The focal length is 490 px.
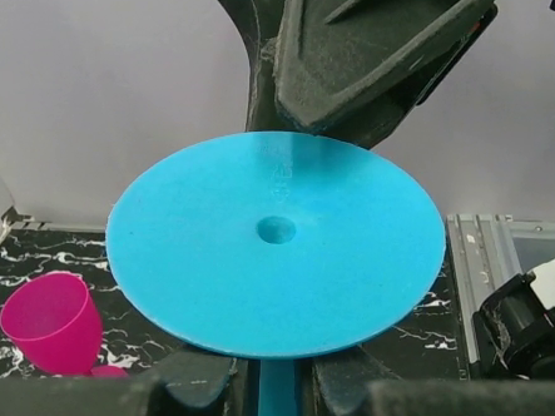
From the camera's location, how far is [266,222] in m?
0.11

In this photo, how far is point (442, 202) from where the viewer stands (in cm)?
73.8

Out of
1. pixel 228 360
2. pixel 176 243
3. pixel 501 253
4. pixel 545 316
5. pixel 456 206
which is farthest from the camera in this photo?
pixel 456 206

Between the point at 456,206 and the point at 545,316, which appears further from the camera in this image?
the point at 456,206

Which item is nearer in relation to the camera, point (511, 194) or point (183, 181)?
point (183, 181)

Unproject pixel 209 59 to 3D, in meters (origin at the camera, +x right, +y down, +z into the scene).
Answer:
(-0.085, -0.186, 0.630)

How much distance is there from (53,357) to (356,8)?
0.12m

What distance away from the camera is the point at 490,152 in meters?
0.67

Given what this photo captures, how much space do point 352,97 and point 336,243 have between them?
0.04 meters

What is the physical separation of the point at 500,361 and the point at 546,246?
2.315ft

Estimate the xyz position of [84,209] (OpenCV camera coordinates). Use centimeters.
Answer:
(-33.4, 0.4, 85.3)

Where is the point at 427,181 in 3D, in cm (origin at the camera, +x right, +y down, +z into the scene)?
(22.0, -3.9, 71.7)

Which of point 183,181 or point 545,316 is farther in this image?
point 545,316

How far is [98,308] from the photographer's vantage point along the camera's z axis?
0.67 metres

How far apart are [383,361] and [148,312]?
52.9cm

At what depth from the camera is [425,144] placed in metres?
0.68

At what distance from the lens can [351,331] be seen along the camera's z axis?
87mm

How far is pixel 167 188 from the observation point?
0.392ft

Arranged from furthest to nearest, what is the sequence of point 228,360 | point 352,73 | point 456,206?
1. point 456,206
2. point 352,73
3. point 228,360

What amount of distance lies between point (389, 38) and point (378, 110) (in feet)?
0.13

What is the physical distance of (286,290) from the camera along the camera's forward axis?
96mm

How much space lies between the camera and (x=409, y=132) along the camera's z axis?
67.0 cm

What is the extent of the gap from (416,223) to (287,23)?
64 mm
